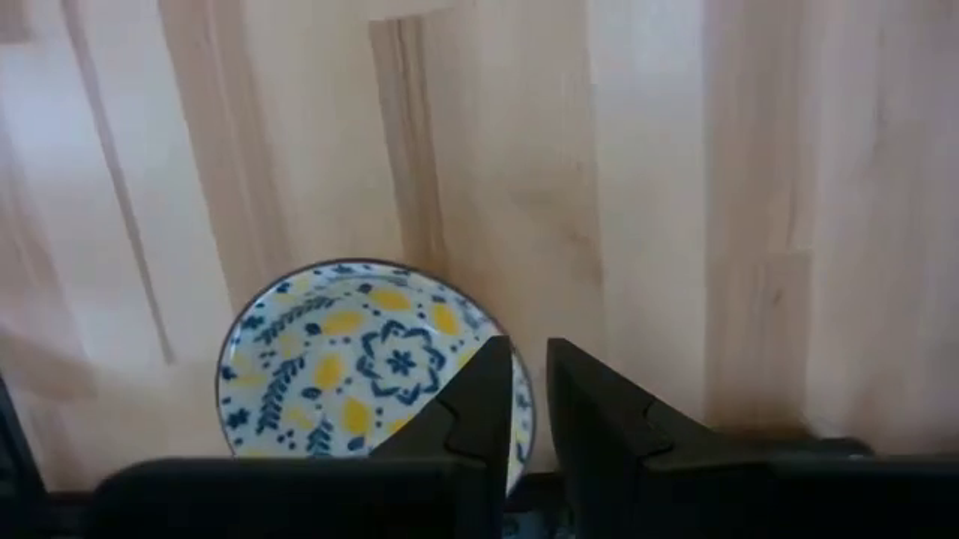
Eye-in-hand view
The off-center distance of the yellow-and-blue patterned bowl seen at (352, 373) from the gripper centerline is 6.9 centimeters to the left.
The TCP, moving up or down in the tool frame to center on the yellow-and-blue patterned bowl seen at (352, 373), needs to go 6.4 centimeters down.
